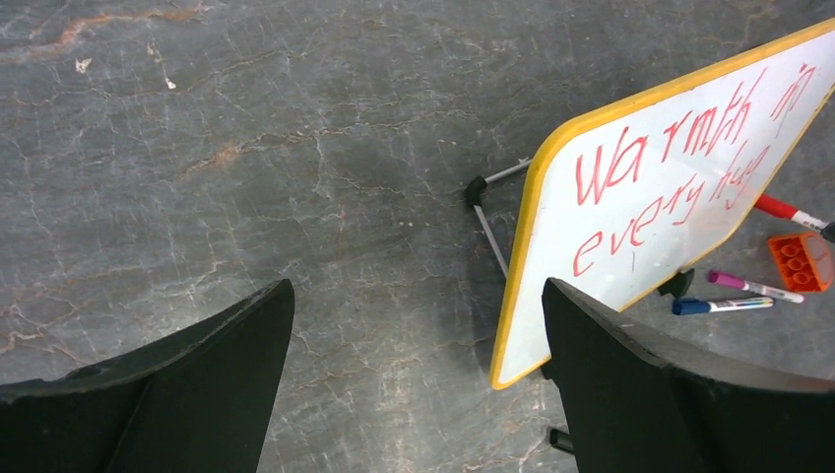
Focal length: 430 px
Input: how much left or right till im lined up with the red marker @ [807, 221]
(in centimetres) Round it. Answer in JSON. Use signs: + is right.
Output: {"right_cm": 34}
Input: What is the projected distance from the fingertips to the whiteboard marker @ [720, 278] along the approach direction, in centimetres? Round it. Answer in JSON.
Output: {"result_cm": 15}
Input: Find the left/right offset of the whiteboard marker @ [720, 278] relative to the tips of the gripper. (in centimetres) Round it. Answer in JSON. Positive means right.
Output: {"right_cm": 29}
